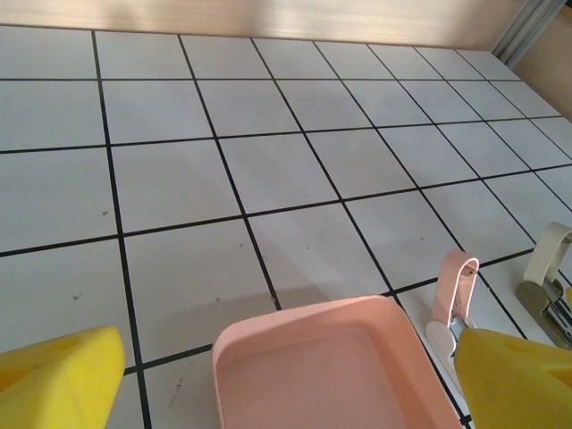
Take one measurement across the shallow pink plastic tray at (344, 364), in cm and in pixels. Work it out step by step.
Physical span ~ 13.7 cm
Edge pixels: (213, 362), (429, 362)
Span in the image = 429 - 213 = 216 px
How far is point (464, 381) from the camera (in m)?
0.09
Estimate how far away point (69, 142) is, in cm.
31.0
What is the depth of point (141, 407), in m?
0.21
